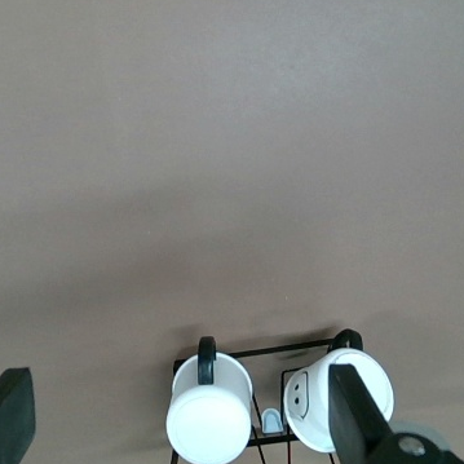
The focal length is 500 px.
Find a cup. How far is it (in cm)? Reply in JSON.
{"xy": [207, 419], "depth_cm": 50.0}
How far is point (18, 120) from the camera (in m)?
0.609
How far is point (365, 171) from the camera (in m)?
0.610
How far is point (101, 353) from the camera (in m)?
0.653
